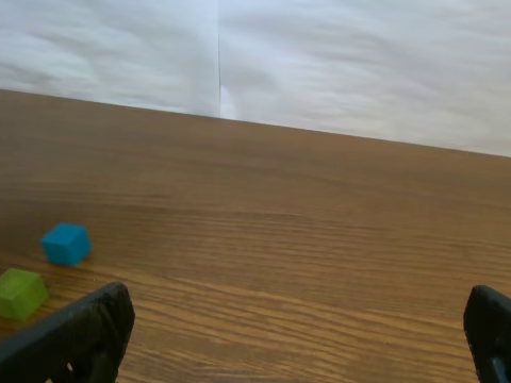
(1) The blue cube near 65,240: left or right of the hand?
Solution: Left
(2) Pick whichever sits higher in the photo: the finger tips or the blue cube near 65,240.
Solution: The blue cube near 65,240
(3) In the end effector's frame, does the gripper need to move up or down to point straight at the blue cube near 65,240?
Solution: Down
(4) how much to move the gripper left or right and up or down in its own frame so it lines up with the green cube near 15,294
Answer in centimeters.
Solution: 21 centimetres to the left; 11 centimetres down
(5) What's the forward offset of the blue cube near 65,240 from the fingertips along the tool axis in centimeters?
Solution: 18 centimetres
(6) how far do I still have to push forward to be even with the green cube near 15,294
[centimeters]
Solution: 11 centimetres
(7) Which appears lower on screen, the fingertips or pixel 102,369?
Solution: Pixel 102,369
